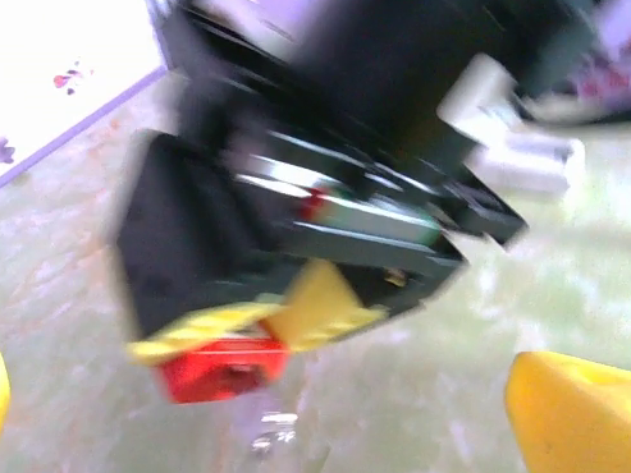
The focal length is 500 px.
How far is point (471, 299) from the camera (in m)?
0.336
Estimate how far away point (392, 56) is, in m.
0.105
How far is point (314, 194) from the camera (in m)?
0.100
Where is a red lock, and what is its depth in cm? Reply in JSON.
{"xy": [233, 366], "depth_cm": 15.6}
